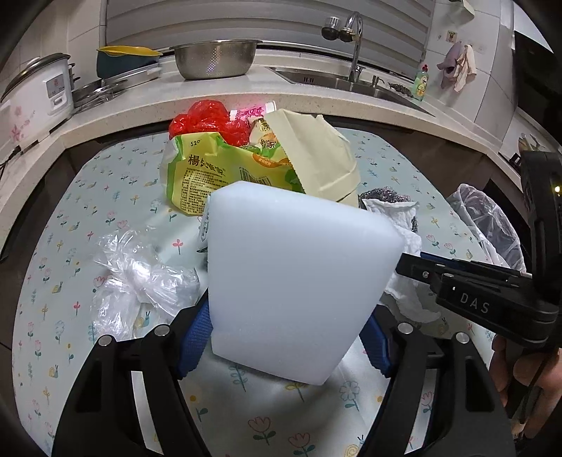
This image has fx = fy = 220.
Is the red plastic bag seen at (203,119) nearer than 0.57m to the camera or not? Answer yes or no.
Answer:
yes
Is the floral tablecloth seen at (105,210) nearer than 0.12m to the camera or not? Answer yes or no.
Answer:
no
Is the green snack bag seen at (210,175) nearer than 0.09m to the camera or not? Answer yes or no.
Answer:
no
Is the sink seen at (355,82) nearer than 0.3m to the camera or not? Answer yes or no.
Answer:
no
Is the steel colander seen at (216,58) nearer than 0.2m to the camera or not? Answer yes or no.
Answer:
no
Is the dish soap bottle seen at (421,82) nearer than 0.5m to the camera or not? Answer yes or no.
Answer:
no
